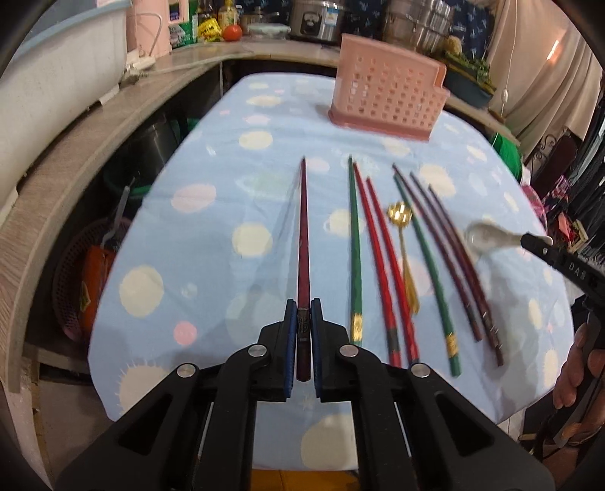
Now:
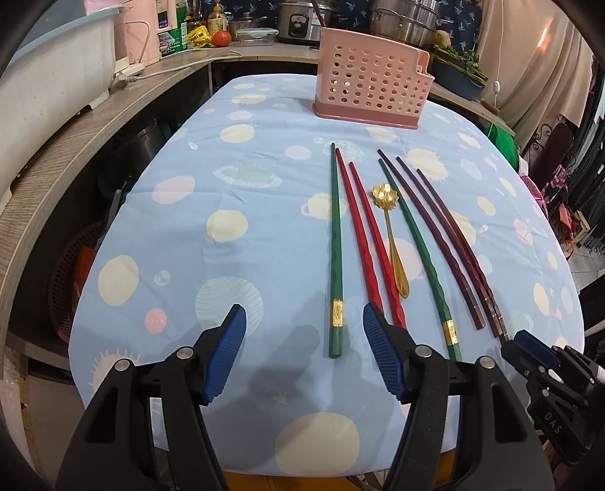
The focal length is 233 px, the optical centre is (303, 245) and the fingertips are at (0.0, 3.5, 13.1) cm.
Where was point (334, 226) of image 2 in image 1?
[354, 244]
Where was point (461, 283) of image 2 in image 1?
[464, 299]
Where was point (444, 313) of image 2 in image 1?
[447, 327]
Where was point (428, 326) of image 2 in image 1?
[434, 339]
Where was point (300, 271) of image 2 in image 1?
[323, 287]
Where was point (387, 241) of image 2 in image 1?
[400, 259]
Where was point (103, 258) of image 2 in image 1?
[123, 267]
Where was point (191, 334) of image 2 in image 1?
[224, 346]
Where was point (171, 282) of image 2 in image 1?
[198, 295]
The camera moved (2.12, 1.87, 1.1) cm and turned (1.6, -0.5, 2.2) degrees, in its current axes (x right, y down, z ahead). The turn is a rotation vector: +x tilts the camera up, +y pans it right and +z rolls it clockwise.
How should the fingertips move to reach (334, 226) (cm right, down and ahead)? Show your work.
Same point in image 1: (354, 244)
Lens distortion: small
With the camera's turn undone = (354, 244) rotated by (-1.6, 0.5, -2.2) degrees = (356, 249)
Disparity in y = 249 - 226 = 23 px
Pixels from centre = 249 - 245 = 4 px
Depth = (focal length · move down - pixels from centre · move ahead) / disparity = (233 · 1.87 - 4 · 1.1) / 23 = (435.71 - 4.4) / 23 = 431.31 / 23 = 18.8 cm
Right of the camera = (x - centre x) · depth / focal length = (334 - 303) · 18.8 / 233 = 2.5 cm
Down from the camera = (y - centre y) · depth / focal length = (226 - 245) · 18.8 / 233 = -1.5 cm
Offset = (right, down, depth) - fingertips = (2.5, -1.5, 18.8) - (0.0, 3.5, 13.1) = (2.5, -5.0, 5.7) cm
Is that point where the fingertips would close? no
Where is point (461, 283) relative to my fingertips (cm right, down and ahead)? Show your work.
Same point in image 1: (464, 299)
Lens distortion: too large to triangulate
Estimated depth ≈ 17.1 cm
Right of the camera ≈ 14.1 cm
Down from the camera ≈ 3.4 cm
Offset = (right, down, depth) - fingertips = (14.1, 3.4, 17.1) - (0.0, 3.5, 13.1) = (14.1, -0.1, 4.0) cm
Is that point where the fingertips would close? no
